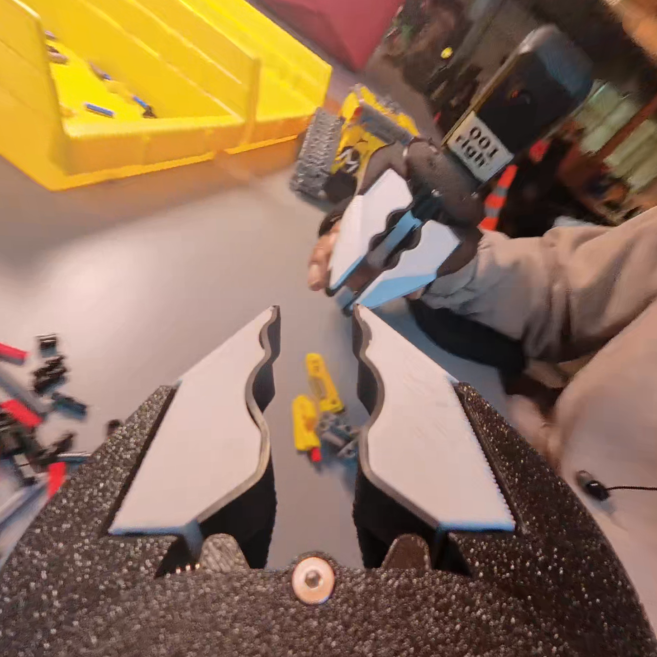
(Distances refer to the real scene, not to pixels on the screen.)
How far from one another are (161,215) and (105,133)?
0.07 m

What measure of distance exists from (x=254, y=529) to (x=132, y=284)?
0.682 ft

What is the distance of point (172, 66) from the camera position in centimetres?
37.3

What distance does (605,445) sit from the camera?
267mm

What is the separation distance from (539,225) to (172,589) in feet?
12.68

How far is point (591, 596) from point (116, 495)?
3.14 inches

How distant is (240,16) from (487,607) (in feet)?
2.25

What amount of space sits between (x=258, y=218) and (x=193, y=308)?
6.14 inches

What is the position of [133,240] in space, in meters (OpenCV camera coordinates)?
(-0.139, -0.061, 0.262)

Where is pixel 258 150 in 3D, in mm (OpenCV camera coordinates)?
(-91, -226, 481)

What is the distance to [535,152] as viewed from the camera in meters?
3.37

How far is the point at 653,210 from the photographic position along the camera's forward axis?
0.35 metres

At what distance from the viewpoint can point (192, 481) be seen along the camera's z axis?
0.224ft

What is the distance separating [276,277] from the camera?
31.8 centimetres

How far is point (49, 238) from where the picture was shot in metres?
0.23

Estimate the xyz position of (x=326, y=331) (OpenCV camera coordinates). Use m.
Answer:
(-0.003, 0.004, 0.303)

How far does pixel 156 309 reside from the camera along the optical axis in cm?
23.1

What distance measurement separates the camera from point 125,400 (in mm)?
182
